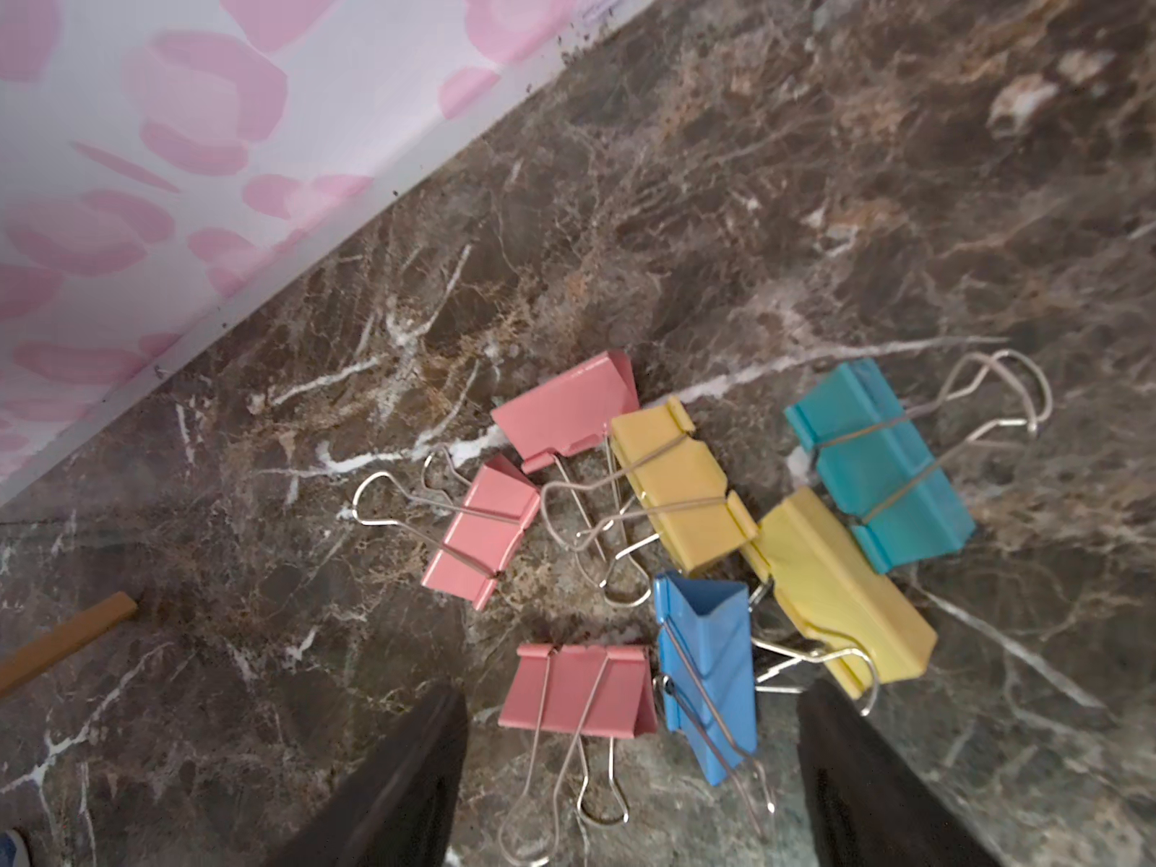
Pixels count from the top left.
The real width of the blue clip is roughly 2.8 cm.
